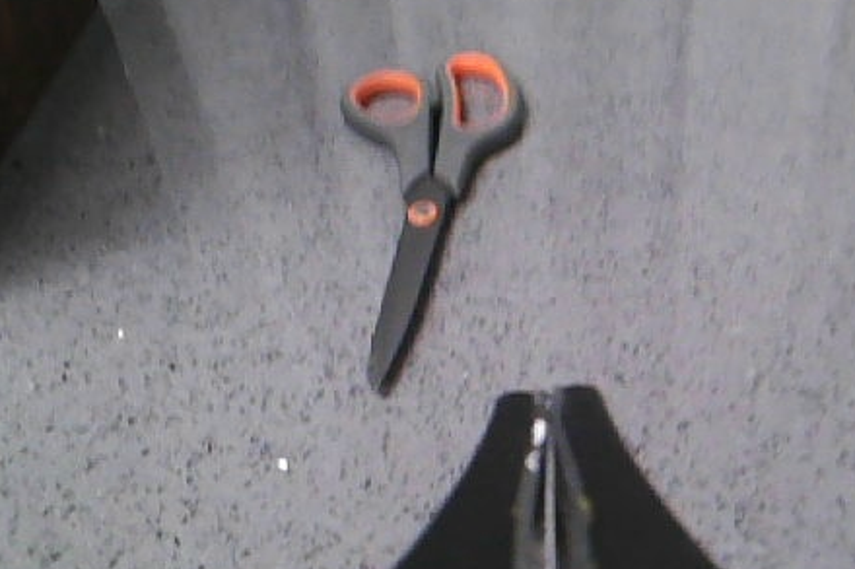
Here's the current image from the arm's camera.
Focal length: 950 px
What forward advance puts the fingertips level with the scissors at <420, 200>?
Answer: 9.3 inches
How big is the sideways gap from the hand to the scissors at <420, 200>, and which way?
Answer: left: 1.8 inches
